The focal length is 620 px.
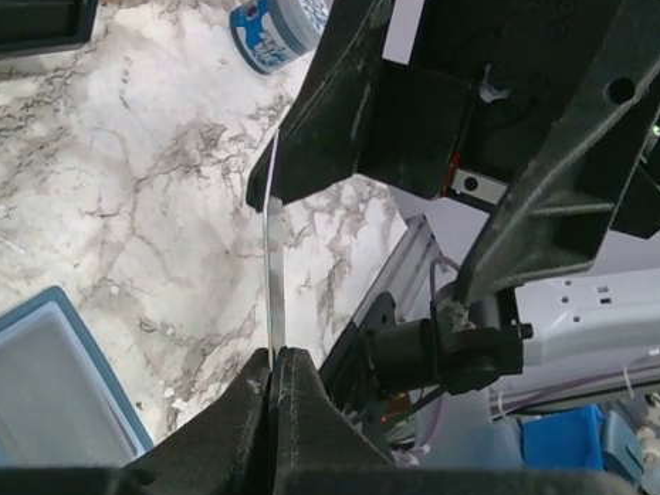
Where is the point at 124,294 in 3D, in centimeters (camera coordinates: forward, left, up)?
(34.7, 11.8, -2.7)

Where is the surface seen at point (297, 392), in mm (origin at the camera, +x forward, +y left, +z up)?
(107, 6, -26)

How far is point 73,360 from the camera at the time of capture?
0.291 metres

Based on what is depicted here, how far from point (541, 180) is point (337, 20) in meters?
0.101

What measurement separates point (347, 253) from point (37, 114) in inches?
13.69

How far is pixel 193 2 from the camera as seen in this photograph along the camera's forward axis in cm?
51.6

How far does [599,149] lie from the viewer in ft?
0.700

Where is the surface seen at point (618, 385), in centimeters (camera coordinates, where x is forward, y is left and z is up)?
(80.9, -37.8, -18.1)

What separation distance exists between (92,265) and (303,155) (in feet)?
0.556

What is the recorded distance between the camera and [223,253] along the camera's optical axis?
1.455 feet

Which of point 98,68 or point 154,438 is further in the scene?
point 98,68

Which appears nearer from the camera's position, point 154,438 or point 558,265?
point 558,265

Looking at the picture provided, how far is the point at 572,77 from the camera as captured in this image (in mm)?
223

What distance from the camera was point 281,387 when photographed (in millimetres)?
110

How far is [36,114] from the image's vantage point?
0.333m

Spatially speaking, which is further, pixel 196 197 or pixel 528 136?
pixel 196 197

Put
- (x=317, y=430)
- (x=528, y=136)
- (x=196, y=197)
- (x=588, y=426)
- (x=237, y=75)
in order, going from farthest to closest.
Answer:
(x=588, y=426)
(x=237, y=75)
(x=196, y=197)
(x=528, y=136)
(x=317, y=430)

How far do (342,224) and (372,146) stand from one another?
1.203 ft

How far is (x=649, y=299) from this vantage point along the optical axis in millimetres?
475

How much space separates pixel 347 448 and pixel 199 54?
0.464 meters

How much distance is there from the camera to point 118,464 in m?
0.294

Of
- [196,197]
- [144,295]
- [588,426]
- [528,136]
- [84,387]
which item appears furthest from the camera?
[588,426]

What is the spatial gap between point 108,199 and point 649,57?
284mm
